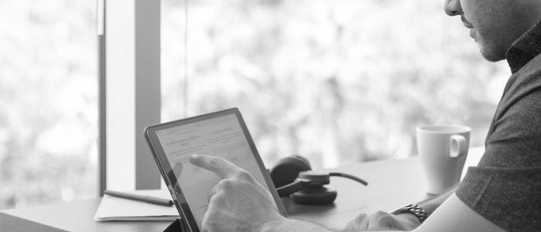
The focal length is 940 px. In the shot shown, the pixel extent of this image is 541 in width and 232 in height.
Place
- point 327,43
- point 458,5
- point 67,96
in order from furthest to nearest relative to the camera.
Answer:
point 327,43, point 67,96, point 458,5

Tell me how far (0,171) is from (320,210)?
0.88 meters

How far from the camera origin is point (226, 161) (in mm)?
1330

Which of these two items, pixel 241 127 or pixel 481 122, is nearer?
pixel 241 127

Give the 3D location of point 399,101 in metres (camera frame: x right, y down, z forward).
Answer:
(0.39, -0.04, 2.85)

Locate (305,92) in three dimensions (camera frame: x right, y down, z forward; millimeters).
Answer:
(97, -66, 2651)

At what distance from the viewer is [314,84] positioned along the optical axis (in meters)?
2.66

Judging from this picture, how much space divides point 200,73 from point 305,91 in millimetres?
382

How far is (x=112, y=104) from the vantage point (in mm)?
2174

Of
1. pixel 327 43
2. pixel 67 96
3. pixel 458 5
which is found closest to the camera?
pixel 458 5

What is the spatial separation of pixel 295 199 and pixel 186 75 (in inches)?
28.9

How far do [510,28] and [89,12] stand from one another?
1.22 metres

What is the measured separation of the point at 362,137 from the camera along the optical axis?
278 cm

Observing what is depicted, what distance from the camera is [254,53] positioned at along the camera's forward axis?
2.53 meters

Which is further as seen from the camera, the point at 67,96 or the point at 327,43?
the point at 327,43

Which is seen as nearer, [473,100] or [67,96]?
[67,96]

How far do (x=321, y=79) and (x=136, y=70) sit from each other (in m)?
0.70

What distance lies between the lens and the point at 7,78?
2114 millimetres

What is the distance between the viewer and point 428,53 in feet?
9.55

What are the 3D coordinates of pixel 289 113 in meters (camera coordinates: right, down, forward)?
(0.05, -0.01, 2.62)

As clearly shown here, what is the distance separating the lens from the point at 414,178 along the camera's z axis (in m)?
1.89

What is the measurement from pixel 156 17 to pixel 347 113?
2.60 feet

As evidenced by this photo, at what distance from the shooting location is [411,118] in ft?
9.45
